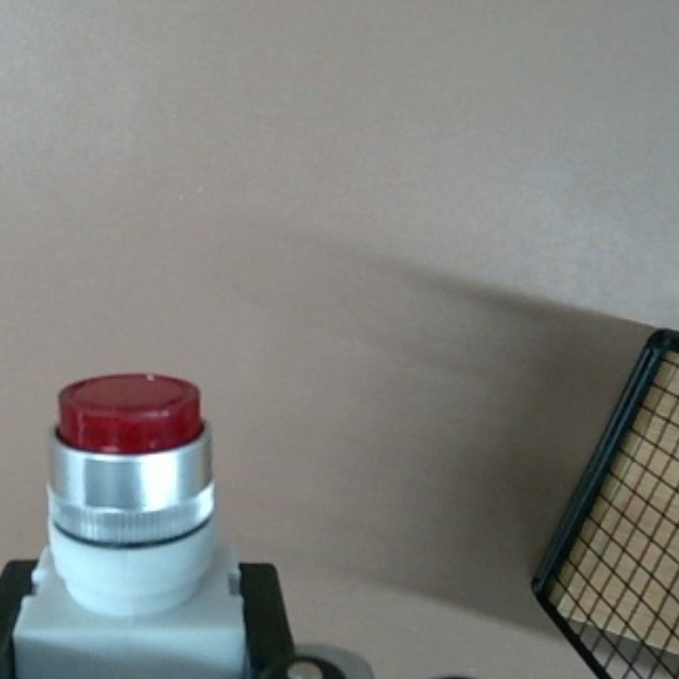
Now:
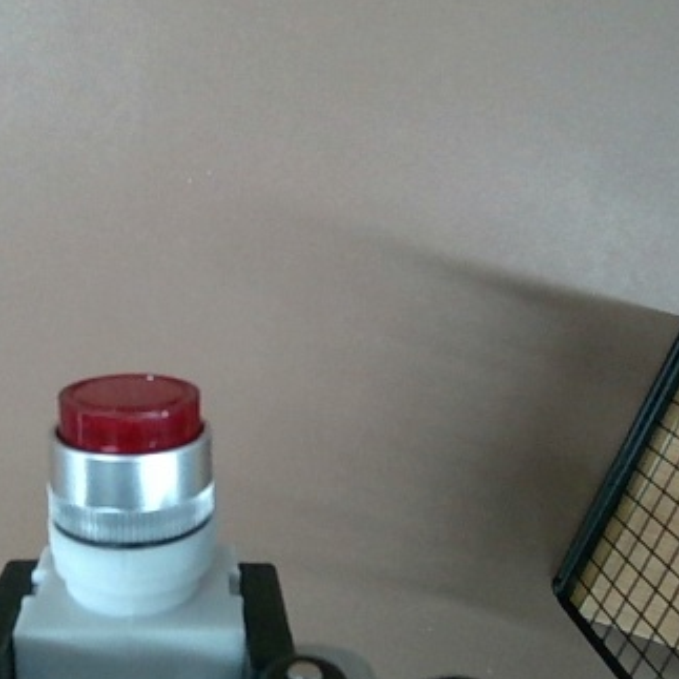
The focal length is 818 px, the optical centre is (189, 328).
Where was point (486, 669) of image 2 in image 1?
[470, 667]
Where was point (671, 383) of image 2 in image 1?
[641, 389]
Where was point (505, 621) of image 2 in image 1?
[486, 620]
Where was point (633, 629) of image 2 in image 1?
[606, 625]
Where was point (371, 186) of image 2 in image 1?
[353, 202]
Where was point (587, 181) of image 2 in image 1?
[557, 197]
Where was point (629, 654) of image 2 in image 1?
[603, 648]
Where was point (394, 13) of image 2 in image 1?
[373, 40]
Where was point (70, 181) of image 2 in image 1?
[67, 198]
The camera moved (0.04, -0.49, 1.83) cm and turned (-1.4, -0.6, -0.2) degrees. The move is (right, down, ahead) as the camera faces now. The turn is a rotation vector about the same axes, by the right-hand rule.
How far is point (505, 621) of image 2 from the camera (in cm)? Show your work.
Match in image 1: (486, 620)
Lens distortion: small
With the camera's turn undone = (486, 620) rotated by (1.4, 0.6, 0.2) degrees = (492, 600)
Parallax in y = 600 − 621 = -21 px
Pixels from centre = 600 − 328 = 272 px
Depth = (focal length × move down − pixels from centre × move ahead) / parallax = (818 × (-0.49) − 272 × 1.83) / (-21) = (-400.82 − 497.76) / (-21) = -898.58 / (-21) = 42.8 cm
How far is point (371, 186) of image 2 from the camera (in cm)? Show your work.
Match in image 1: (353, 202)
Lens distortion: small
With the camera's turn undone = (353, 202) rotated by (1.4, 0.6, 0.2) degrees = (363, 182)
Parallax in x = 363 − 371 = -8 px, too small to triangulate
Depth ≈ 38.5 cm
